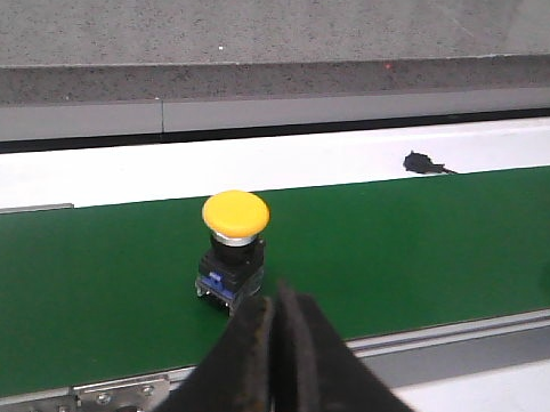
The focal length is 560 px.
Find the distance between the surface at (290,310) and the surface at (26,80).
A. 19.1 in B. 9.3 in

A

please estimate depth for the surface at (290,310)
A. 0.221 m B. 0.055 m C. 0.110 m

C

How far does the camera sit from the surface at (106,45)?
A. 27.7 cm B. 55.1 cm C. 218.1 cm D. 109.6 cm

B

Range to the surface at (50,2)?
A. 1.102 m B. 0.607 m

B

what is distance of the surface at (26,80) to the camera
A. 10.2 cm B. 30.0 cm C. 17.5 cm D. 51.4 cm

D

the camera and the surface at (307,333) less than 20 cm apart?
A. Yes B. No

A

